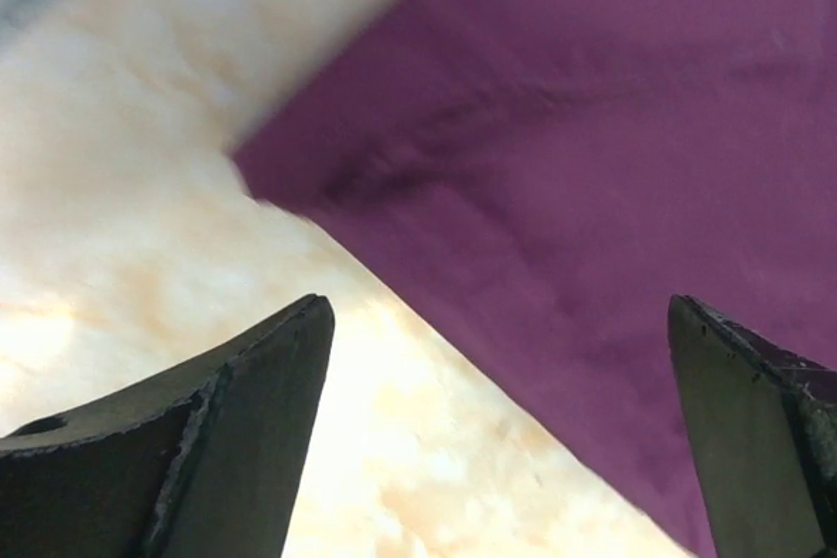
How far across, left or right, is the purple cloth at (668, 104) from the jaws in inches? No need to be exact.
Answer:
right by 3
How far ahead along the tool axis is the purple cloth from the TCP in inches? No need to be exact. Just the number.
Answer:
5
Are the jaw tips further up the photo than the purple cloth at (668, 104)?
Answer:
no
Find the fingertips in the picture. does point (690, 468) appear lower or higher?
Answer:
lower
